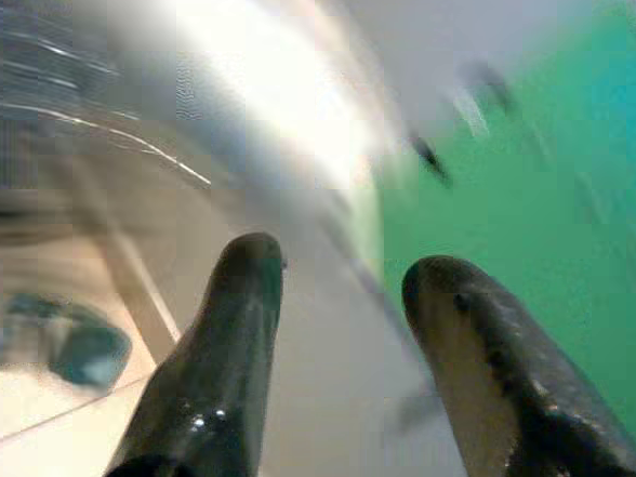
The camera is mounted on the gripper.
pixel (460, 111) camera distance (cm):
58
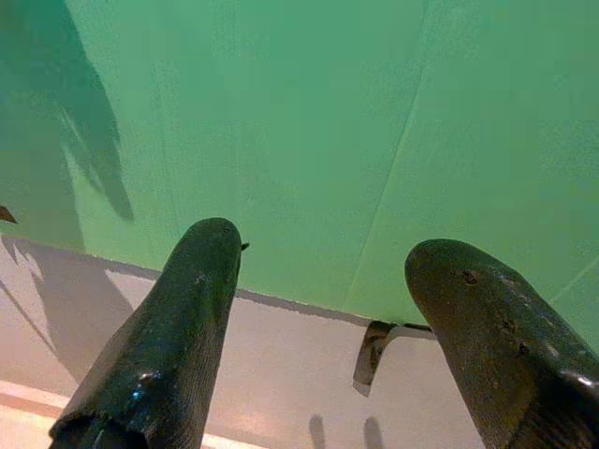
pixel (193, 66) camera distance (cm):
16
